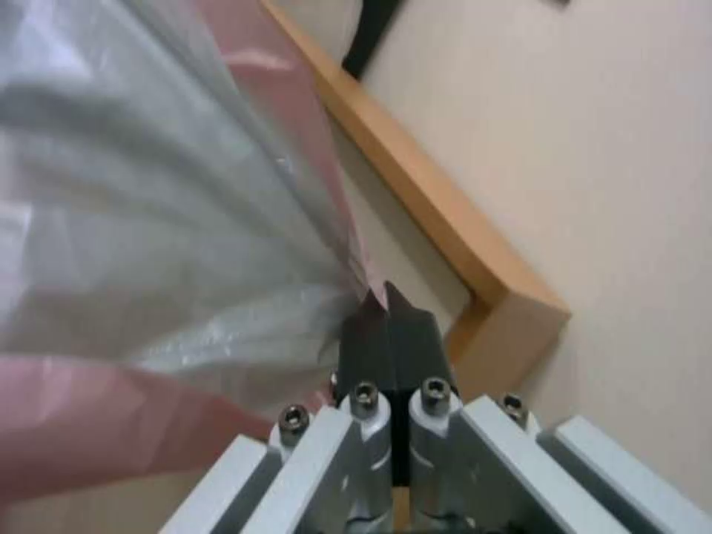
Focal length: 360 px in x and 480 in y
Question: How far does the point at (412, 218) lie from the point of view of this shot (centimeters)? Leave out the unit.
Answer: 22.8

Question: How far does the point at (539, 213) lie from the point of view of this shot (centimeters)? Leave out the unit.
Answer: 50.4

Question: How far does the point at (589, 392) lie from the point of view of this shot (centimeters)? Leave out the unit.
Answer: 45.6

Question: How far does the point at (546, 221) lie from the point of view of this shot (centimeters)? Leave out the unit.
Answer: 49.8

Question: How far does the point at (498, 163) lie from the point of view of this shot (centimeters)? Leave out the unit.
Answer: 54.4

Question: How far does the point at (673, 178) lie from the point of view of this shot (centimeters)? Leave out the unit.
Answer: 41.9

